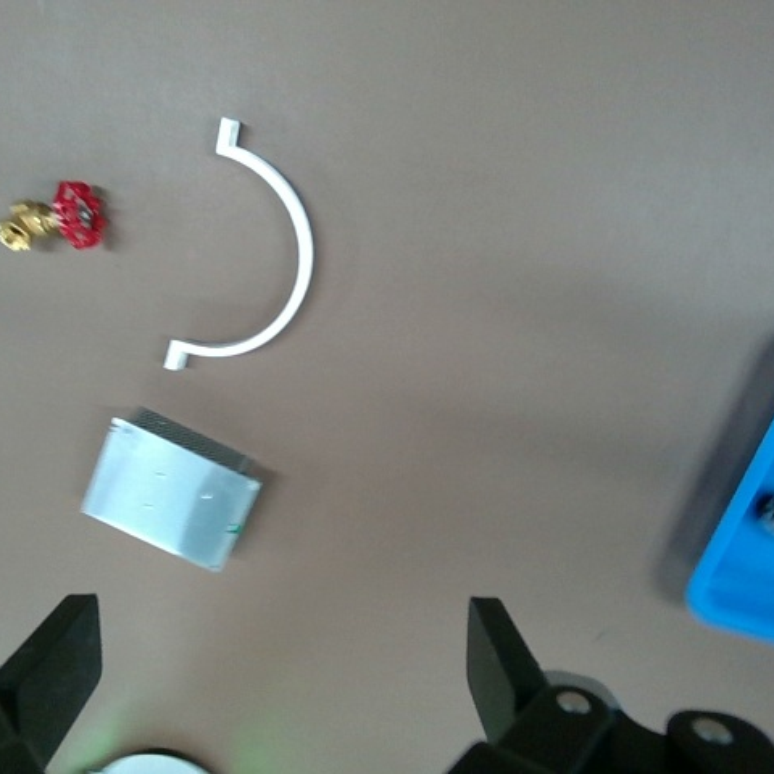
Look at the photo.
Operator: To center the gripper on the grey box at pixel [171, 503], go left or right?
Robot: left
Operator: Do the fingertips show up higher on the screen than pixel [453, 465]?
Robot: no
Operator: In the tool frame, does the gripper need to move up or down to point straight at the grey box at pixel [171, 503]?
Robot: down
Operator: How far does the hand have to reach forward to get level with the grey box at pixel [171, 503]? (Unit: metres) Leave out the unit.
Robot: 0.363
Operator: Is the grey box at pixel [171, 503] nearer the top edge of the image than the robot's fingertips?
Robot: yes
